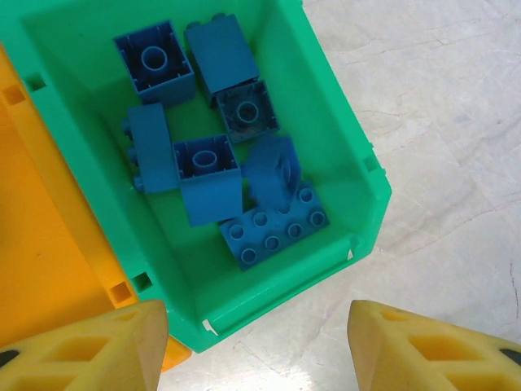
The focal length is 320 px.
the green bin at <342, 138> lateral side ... Right
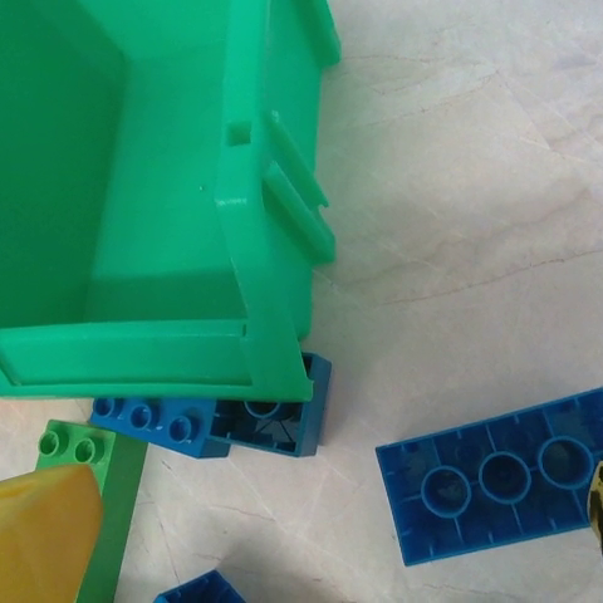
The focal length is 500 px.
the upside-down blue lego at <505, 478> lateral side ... Right
